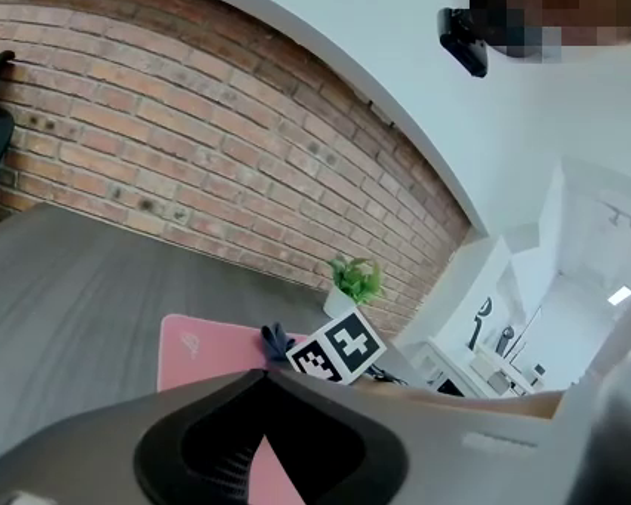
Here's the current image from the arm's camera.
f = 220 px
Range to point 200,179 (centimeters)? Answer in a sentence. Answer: Seen from the camera, point 200,179 lies at a depth of 55.2 cm.
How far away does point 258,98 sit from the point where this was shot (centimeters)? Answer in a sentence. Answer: The distance from the camera to point 258,98 is 54.0 cm.
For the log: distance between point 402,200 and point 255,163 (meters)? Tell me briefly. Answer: Straight-line distance, point 402,200 to point 255,163: 0.641 m.
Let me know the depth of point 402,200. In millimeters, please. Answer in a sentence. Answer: Seen from the camera, point 402,200 lies at a depth of 955 mm.
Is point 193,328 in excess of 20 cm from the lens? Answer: Yes.
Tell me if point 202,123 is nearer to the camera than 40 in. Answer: Yes.
